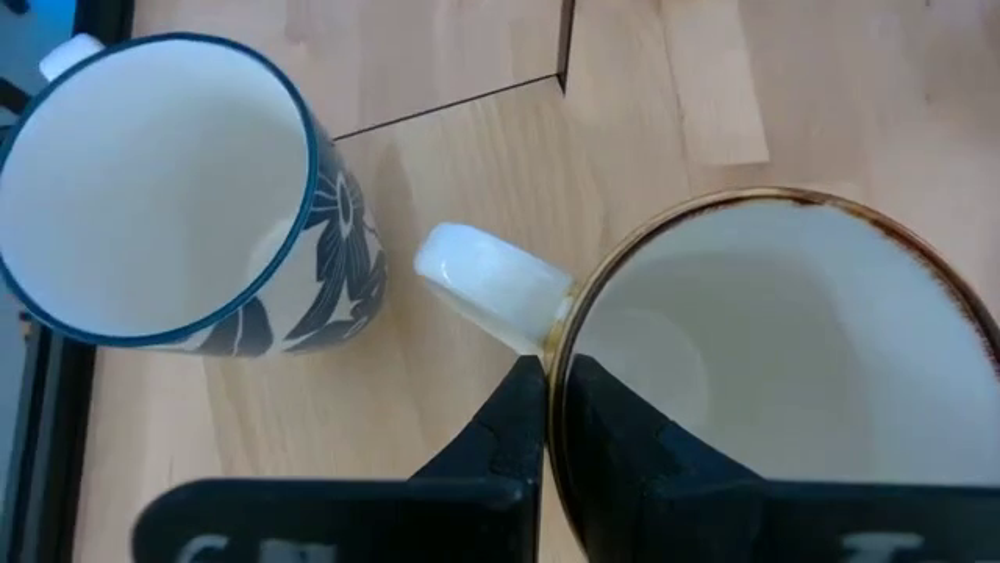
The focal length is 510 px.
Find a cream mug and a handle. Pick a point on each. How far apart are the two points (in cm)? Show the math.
Cream mug: at (783, 360), depth ~ 12.9 cm
Handle: at (486, 290), depth ~ 11.4 cm
Gap across the image ~ 7.8 cm
Depth gap = 12.9 - 11.4 = 1.5 cm
Distance = sqrt(gap across the image**2 + depth gap**2) = sqrt(7.8**2 + 1.5**2) = 7.9 cm
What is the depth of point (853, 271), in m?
0.115
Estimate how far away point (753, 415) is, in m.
0.131
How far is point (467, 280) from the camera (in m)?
0.115
